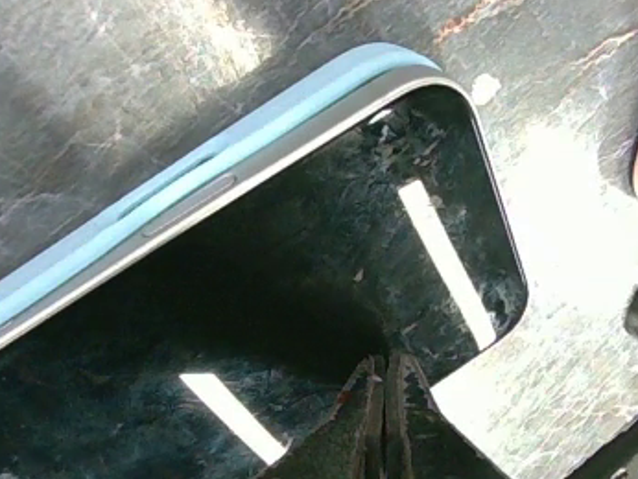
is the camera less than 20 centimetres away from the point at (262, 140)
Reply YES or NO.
YES

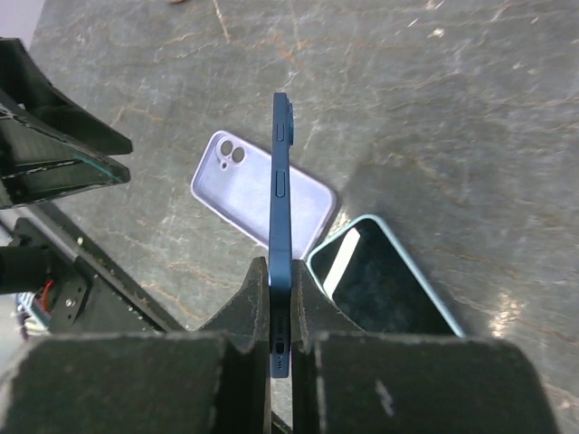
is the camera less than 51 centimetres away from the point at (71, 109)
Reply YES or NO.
YES

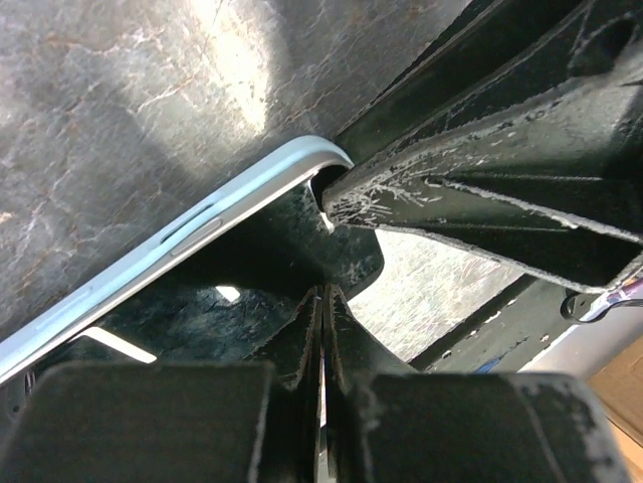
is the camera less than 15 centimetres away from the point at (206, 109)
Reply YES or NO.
YES

